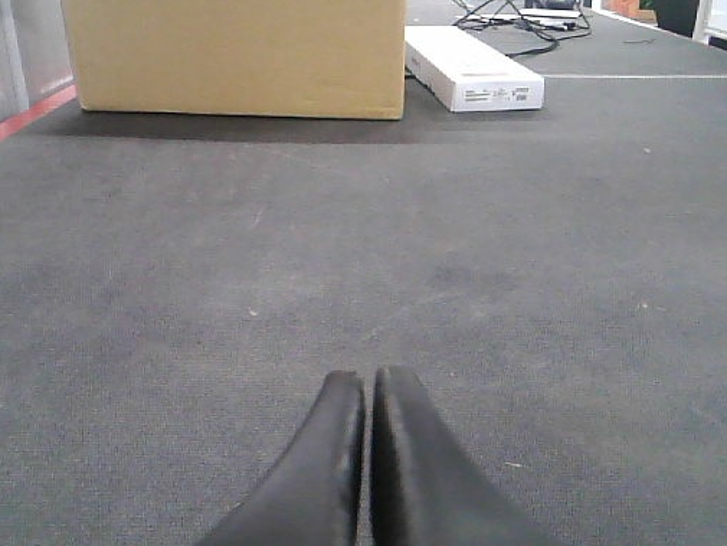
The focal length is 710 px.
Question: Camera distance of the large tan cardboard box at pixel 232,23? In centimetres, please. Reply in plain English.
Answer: The camera is separated from the large tan cardboard box at pixel 232,23 by 81.5 centimetres.

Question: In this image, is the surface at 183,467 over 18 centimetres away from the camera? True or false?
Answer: True

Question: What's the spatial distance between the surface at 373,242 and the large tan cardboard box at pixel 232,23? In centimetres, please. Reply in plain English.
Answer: The estimated distance from the large tan cardboard box at pixel 232,23 to the surface at 373,242 is 39.4 centimetres.

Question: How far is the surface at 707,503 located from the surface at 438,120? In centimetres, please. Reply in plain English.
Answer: The real-world distance between the surface at 707,503 and the surface at 438,120 is approximately 81.7 centimetres.

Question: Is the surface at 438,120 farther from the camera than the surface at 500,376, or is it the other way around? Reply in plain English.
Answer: Between the surface at 438,120 and the surface at 500,376, the more distant from the lens is the surface at 438,120.

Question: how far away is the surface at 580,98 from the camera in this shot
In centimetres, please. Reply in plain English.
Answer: The distance between the camera and the surface at 580,98 comes out to 122.0 centimetres.

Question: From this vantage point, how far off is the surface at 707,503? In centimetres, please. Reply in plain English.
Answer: The surface at 707,503 appears at a camera distance of 32.0 centimetres.

